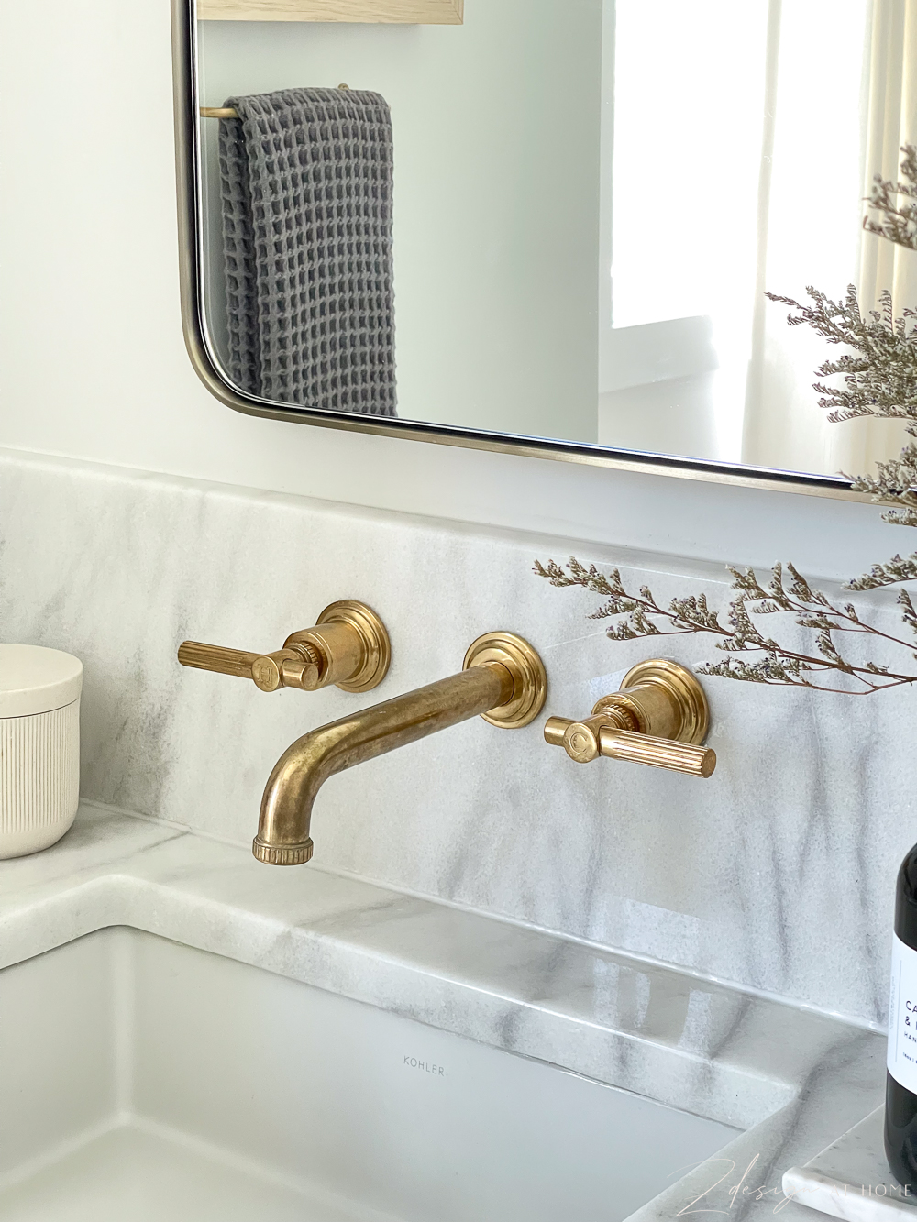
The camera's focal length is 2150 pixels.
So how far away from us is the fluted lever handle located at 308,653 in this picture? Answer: Close to 1.38 meters.
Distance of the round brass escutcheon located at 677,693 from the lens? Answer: It's roughly 1.29 meters from the lens.
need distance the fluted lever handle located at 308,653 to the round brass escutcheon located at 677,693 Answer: Best guess: 0.25 meters.
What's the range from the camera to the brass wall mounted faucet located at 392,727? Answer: The depth is 1.25 meters.
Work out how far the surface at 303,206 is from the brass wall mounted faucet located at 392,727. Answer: It comes to 0.36 meters.
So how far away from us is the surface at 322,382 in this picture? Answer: About 1.41 meters from the camera.
